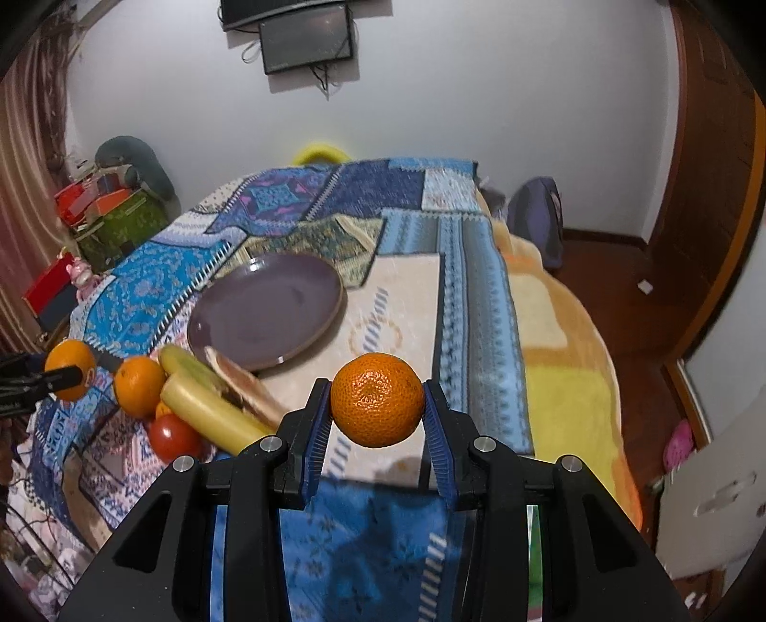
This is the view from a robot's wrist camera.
| the large orange @ (376, 394) width, estimated (meters) | 0.036 |
| depth to the large orange @ (376, 394) (meters) | 0.104 |
| estimated depth of the plate (meters) | 0.331 |
